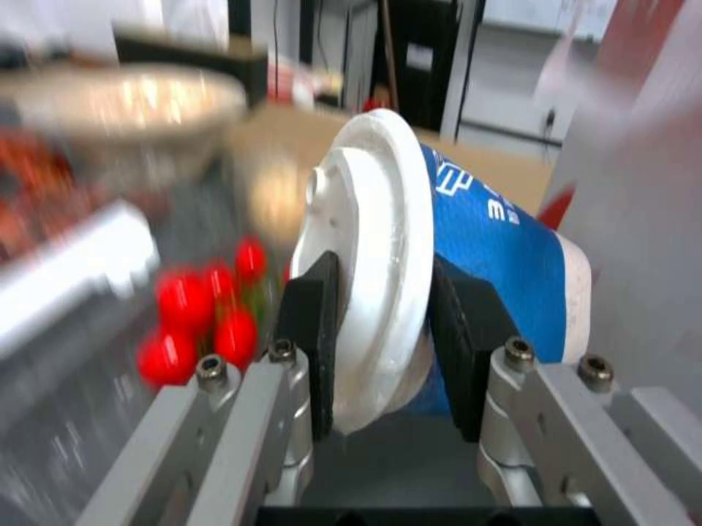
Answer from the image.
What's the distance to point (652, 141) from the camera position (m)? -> ~0.176 metres.
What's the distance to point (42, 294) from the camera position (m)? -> ~0.233 metres.
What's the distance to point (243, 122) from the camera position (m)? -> ~0.585 metres.
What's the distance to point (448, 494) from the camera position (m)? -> ~0.205 metres.
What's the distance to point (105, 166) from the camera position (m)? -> ~0.351 metres.
